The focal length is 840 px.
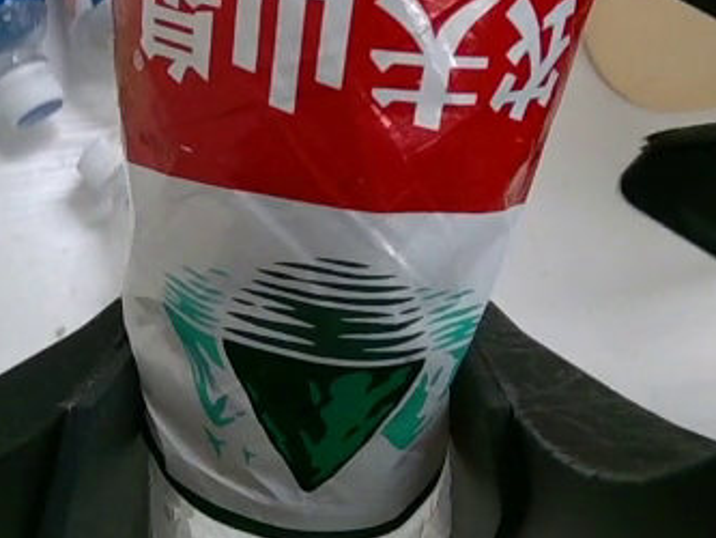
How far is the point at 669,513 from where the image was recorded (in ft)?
0.15

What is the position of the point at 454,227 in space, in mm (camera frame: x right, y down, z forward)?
(9, -4, 83)

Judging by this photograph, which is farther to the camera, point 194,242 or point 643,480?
point 194,242

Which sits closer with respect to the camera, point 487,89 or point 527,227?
point 487,89

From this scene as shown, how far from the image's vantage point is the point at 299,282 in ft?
0.27

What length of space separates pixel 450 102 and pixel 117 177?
0.39m

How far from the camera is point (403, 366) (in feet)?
0.30

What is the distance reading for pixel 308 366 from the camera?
0.292 feet

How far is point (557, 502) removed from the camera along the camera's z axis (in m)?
0.06

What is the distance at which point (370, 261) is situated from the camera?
0.08m

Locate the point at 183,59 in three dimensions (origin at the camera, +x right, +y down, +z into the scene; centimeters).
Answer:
(-1.6, -2.0, 7.7)

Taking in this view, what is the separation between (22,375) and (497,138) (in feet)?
0.19

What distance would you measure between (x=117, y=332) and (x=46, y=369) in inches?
0.53

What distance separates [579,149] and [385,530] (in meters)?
0.48

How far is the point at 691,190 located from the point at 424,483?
55 mm

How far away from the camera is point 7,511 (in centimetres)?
6.8

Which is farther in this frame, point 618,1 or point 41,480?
point 618,1

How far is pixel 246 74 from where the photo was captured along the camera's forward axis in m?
0.07

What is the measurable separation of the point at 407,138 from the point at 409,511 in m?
0.05

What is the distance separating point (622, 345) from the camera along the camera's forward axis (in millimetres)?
541

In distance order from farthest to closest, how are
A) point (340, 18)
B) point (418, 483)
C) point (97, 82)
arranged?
point (97, 82)
point (418, 483)
point (340, 18)

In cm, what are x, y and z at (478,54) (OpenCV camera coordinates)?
(1.1, -1.9, 7.4)

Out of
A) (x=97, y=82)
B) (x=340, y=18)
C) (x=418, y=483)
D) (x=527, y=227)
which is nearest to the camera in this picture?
(x=340, y=18)
